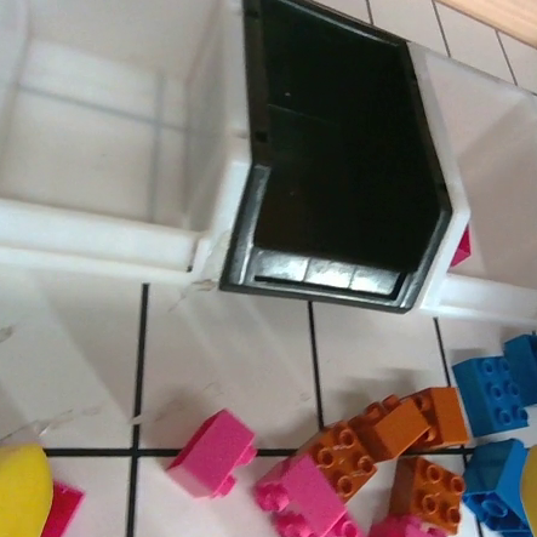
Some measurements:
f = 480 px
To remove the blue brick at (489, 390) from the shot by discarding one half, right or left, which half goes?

Right.

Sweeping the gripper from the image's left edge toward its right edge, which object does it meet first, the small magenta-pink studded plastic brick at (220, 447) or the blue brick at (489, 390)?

The small magenta-pink studded plastic brick.

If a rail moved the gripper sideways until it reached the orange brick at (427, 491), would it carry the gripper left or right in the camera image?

Right.

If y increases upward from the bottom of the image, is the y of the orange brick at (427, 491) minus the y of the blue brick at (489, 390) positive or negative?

Negative.

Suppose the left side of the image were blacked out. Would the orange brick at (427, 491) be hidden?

No.

